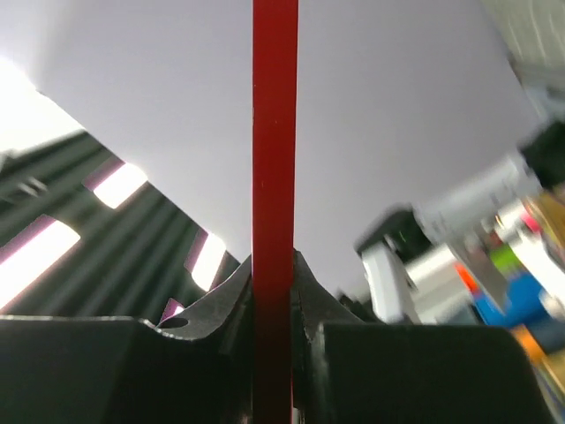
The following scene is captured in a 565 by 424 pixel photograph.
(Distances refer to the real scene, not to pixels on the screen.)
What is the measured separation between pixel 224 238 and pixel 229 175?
0.21 m

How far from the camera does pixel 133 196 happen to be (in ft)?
8.97

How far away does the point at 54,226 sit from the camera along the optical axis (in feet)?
7.00

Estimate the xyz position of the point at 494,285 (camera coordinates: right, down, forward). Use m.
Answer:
(0.669, 0.246, 1.118)

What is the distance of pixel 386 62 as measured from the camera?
76.6cm

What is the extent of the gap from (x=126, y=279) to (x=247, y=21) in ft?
7.32

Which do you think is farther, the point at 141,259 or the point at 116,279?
the point at 141,259

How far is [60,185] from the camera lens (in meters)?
2.26

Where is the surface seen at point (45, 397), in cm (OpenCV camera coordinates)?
(-2.1, 1.6, 2.9)

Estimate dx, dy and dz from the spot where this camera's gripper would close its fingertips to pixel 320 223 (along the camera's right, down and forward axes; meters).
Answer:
(0.092, 0.021, 0.831)

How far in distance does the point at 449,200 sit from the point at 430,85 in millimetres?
317

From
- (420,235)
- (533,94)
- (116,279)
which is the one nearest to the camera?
(420,235)

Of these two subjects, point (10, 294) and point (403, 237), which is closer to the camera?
point (403, 237)

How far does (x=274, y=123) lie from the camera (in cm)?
9.3

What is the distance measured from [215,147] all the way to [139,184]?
2.17 m

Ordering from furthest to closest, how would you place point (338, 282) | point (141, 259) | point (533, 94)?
point (141, 259) → point (338, 282) → point (533, 94)

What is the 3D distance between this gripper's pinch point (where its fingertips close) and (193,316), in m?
0.08

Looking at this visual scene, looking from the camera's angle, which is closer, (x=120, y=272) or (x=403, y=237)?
(x=403, y=237)

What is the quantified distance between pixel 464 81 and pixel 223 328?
87.4cm

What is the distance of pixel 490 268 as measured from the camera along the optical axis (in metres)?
1.15

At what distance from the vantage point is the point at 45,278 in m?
2.06

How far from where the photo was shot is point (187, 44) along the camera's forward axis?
2.556 feet

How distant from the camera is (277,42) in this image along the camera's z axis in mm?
89

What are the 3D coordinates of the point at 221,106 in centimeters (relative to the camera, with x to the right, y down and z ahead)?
(-16.6, -25.1, 84.0)

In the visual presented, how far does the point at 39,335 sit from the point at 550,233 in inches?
44.92

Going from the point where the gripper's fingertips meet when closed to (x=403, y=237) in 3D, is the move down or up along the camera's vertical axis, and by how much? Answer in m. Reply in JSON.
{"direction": "down", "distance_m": 0.031}

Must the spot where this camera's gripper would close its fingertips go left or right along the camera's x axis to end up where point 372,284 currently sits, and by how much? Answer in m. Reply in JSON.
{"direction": "right", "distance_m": 0.148}
